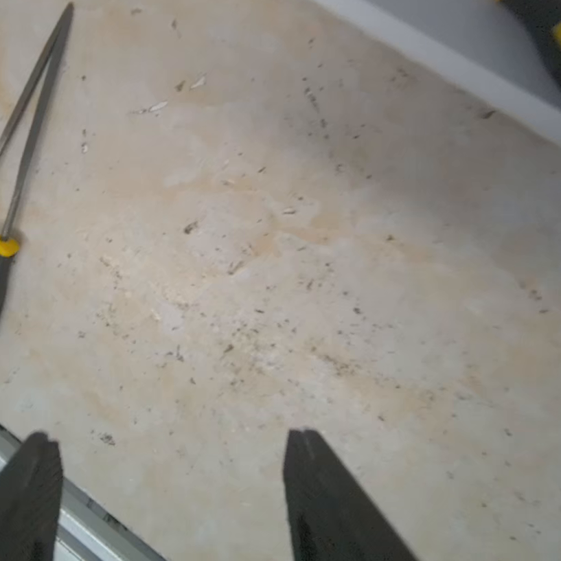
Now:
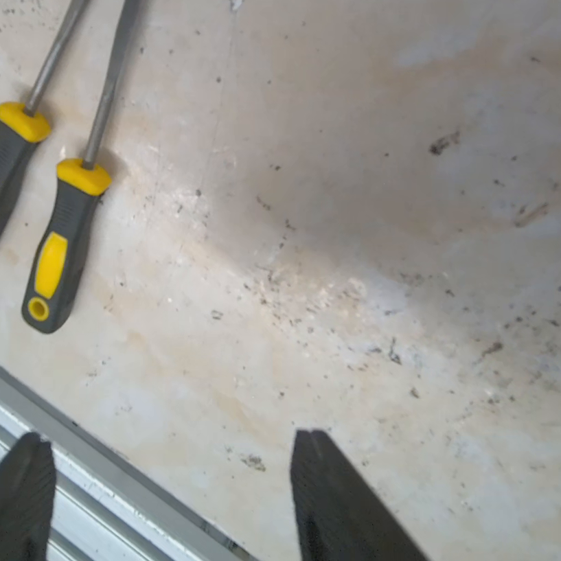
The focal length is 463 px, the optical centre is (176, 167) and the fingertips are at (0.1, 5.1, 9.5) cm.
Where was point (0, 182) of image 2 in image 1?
out of view
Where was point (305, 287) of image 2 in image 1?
[129, 314]
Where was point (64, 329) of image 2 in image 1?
out of view
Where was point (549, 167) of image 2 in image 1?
[240, 241]
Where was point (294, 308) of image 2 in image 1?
[124, 328]
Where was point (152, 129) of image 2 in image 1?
[43, 217]
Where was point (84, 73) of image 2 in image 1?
[4, 183]
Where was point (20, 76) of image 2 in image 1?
out of view
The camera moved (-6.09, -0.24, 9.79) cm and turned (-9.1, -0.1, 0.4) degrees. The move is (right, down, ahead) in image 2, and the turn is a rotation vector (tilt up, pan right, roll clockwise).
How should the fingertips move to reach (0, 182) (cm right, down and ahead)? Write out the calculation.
In image 1: out of view, so can't triangulate
Depth ≈ 15.5 cm
Right of the camera = (x - centre x) × depth / focal length = (0 - 176) × 15.5 / 463 = -5.9 cm
Down from the camera = (y - centre y) × depth / focal length = (182 - 167) × 15.5 / 463 = 0.5 cm
From the fingertips = (right, down, depth) - fingertips = (-5.9, 0.5, 15.5) - (0.1, 5.1, 9.5) = (-6.0, -4.6, 6.0) cm
Between the fingers? no
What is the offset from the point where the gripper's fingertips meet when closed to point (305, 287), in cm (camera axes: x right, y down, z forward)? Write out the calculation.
In image 1: (129, 314)
Lens distortion: small
Corrected for the turn = (129, 314) rotated by (9.1, 0.1, -0.4) degrees = (132, 237)
Parallax in x = 132 - 305 = -173 px
Pixels from centre = 132 - 176 = -44 px
Depth = (focal length × move right - pixels from centre × move ahead) / parallax = (463 × (-6.09) - (-44) × 9.79) / (-173) = (-2819.67 - (-430.76)) / (-173) = -2388.91 / (-173) = 13.8 cm
Right of the camera ≈ 3.9 cm
Down from the camera ≈ 3.3 cm
From the fingertips = (right, down, depth) - fingertips = (3.9, 3.3, 13.8) - (0.1, 5.1, 9.5) = (3.8, -1.8, 4.3) cm
Between the fingers? no
